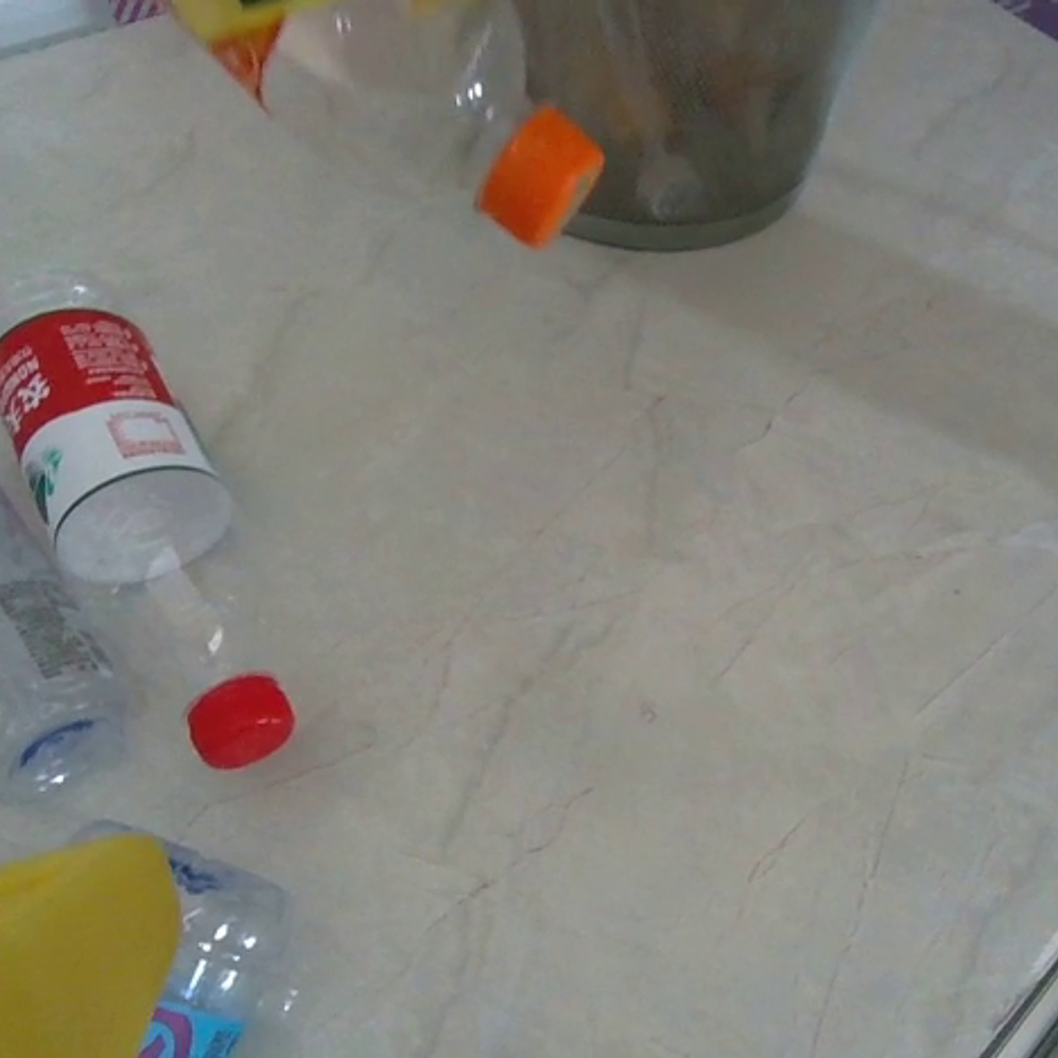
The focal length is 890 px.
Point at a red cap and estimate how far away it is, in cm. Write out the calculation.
Pixel: (243, 720)
Edge pixels: (221, 684), (259, 759)
Apparent size = sqrt((259 - 221)^2 + (759 - 684)^2) = 84 px
Real size ≈ 2.9 cm
Depth = focal length * real size / apparent size = 890 * 2.9 / 84 = 30.7 cm
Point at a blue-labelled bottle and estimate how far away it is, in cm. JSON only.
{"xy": [197, 1004], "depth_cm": 23.3}
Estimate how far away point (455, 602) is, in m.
0.366
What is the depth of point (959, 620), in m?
0.386
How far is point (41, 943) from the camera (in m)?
0.072
